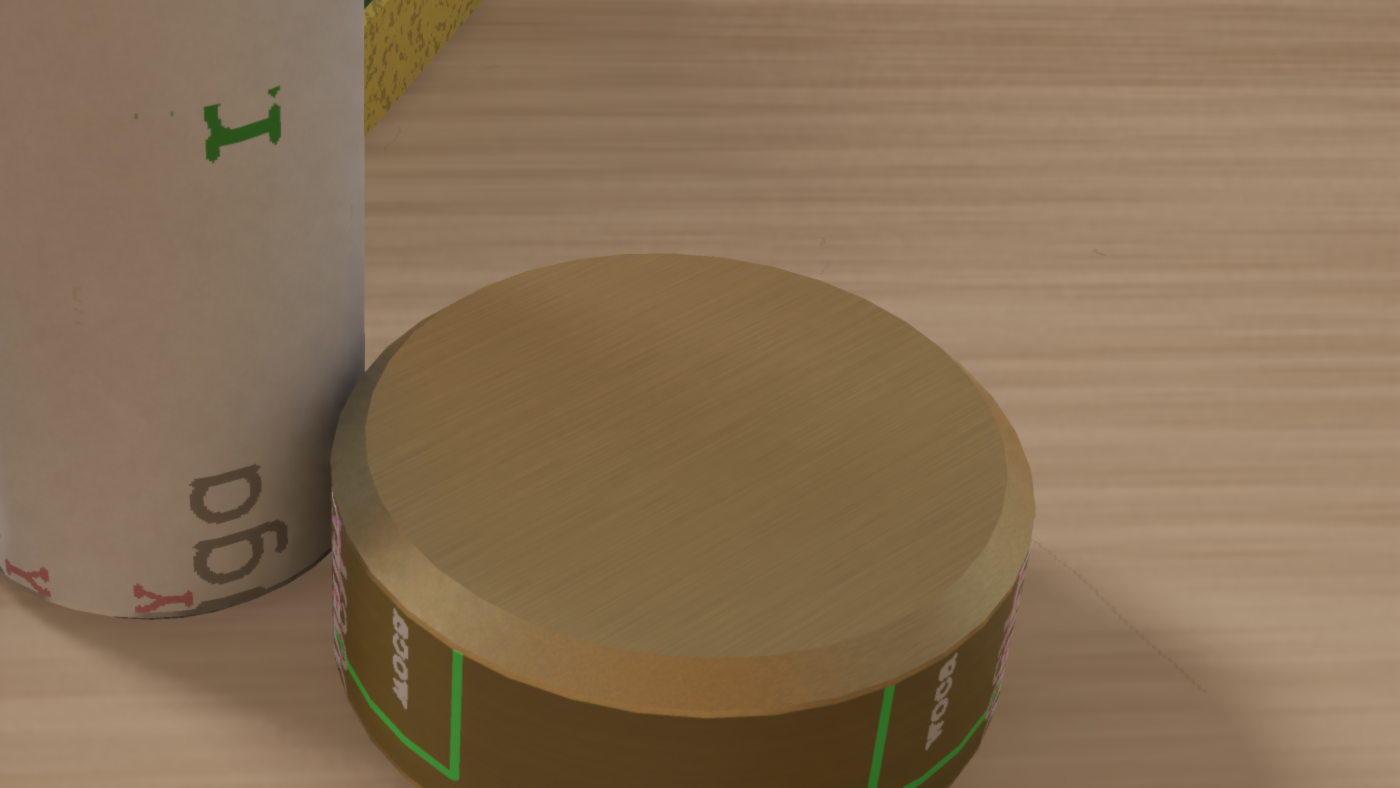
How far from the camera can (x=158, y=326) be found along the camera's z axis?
28.3 centimetres

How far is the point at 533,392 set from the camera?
302 mm

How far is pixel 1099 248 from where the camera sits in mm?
401

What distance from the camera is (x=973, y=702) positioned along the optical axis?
0.956ft

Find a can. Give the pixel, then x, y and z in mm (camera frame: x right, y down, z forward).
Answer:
(674,537), at (-3, 16, 283)

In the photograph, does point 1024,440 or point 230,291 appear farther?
point 1024,440

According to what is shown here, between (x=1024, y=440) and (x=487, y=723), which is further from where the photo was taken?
(x=1024, y=440)

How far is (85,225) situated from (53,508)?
43 millimetres

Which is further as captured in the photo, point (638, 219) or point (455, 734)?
point (638, 219)

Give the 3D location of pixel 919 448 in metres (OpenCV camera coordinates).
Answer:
(0.026, 0.007, 0.299)

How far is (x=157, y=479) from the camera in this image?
0.296 m

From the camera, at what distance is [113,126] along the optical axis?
266 millimetres

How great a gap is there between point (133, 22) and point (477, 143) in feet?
0.504

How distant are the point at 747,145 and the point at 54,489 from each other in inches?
6.15

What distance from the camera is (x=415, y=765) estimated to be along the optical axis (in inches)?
11.36

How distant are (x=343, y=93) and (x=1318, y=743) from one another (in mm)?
146

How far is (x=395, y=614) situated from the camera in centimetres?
27.8

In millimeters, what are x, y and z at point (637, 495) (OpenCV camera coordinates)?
(-7, 12, 288)
